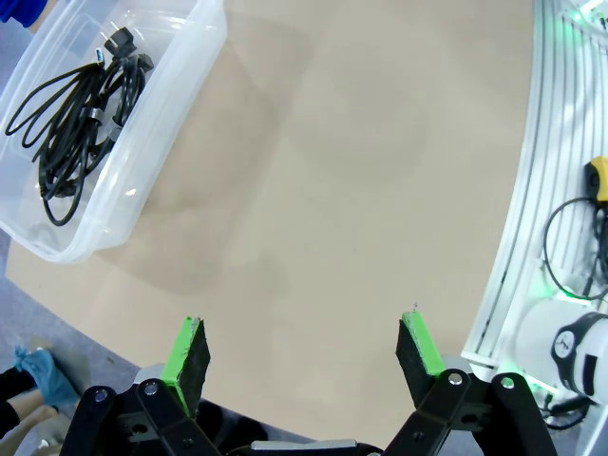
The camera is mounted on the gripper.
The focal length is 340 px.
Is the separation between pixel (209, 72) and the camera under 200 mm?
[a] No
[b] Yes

a

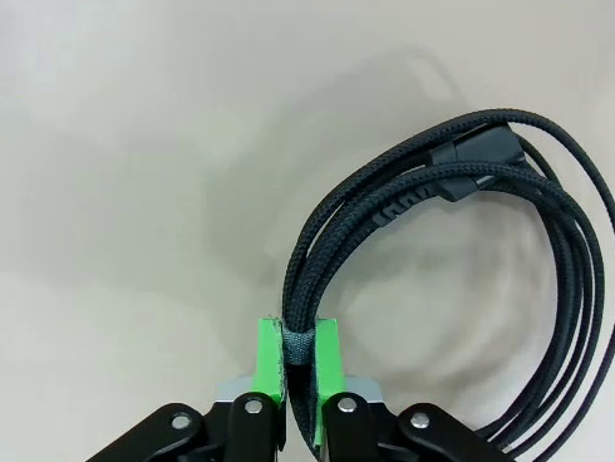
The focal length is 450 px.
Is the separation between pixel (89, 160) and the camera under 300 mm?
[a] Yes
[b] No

a

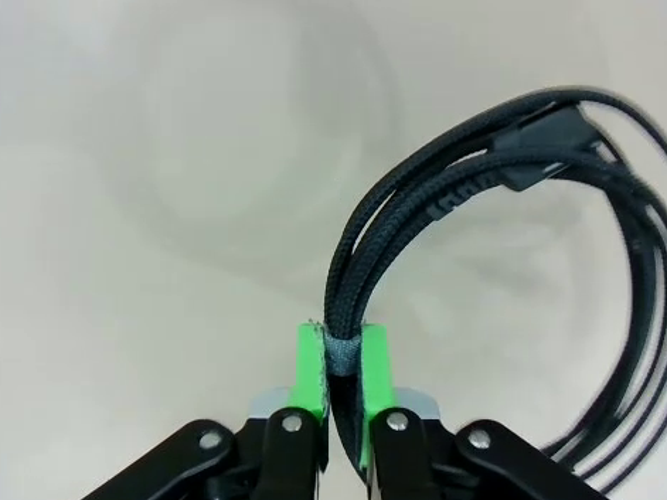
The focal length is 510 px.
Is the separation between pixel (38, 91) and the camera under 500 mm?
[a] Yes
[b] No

a

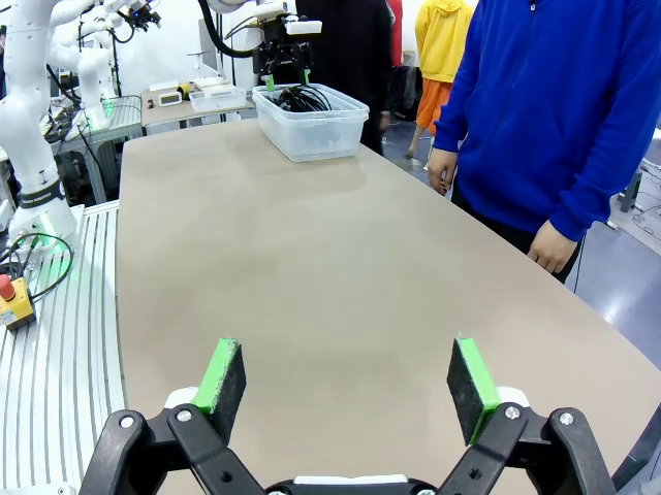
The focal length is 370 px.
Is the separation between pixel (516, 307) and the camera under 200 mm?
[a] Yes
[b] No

b

